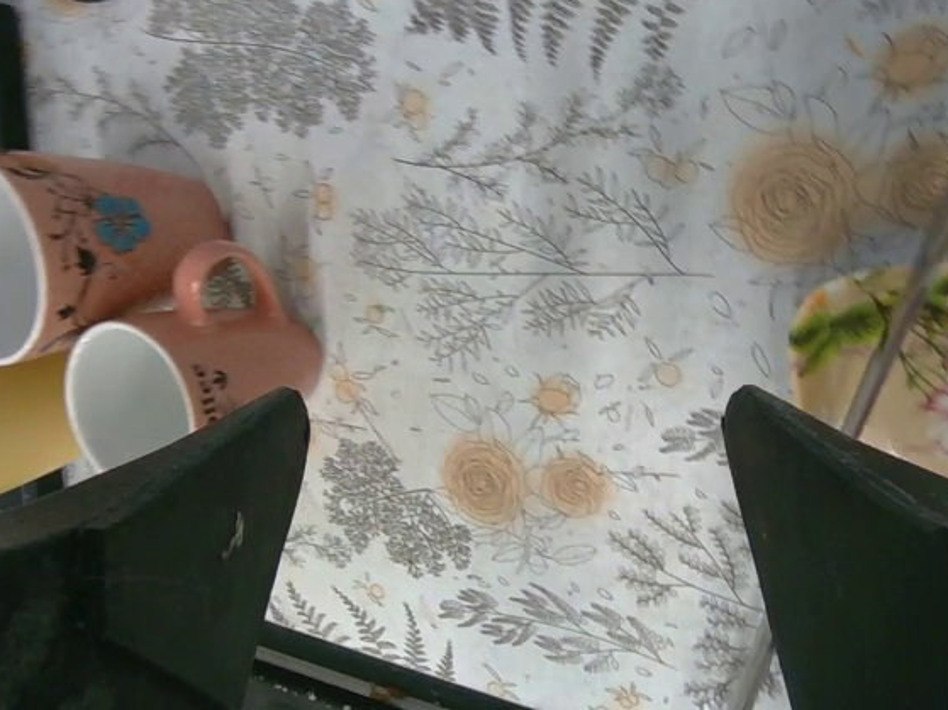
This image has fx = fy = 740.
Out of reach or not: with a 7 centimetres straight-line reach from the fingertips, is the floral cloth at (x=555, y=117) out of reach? Yes
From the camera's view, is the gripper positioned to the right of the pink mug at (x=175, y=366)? Yes
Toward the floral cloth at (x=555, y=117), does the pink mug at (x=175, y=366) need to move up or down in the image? up
